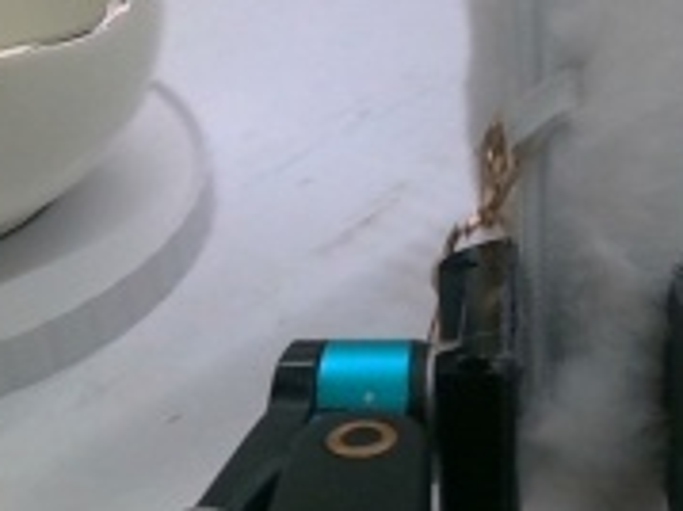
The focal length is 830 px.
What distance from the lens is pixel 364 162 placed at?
0.963 ft

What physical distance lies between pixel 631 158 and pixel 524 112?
0.016 meters

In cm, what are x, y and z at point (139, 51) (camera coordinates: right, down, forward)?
(-4.5, -4.7, 20.7)

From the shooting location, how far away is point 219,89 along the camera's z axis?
32.9cm

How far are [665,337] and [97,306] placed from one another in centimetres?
14.8

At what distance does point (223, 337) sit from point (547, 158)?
0.130 metres

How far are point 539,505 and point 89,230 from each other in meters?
0.136

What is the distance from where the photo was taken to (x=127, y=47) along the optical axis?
0.201 metres

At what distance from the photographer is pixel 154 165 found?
260 mm

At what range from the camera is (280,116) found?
1.036 feet

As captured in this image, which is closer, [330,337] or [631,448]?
[631,448]

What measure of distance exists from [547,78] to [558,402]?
0.145 ft

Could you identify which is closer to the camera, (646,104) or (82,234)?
(646,104)

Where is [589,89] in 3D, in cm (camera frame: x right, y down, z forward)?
(3.3, -2.2, 10.7)

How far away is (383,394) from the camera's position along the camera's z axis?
88 mm

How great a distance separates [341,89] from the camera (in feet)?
1.101

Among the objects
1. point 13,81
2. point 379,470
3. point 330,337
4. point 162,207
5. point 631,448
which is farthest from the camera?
point 162,207

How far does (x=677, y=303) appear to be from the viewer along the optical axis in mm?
95

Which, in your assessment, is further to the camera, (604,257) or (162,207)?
(162,207)

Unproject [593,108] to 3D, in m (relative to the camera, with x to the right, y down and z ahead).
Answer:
(0.034, -0.020, 0.108)

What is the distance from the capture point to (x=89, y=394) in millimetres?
205

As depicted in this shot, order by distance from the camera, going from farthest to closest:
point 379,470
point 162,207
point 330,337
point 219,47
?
1. point 219,47
2. point 162,207
3. point 330,337
4. point 379,470

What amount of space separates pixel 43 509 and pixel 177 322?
0.060 m
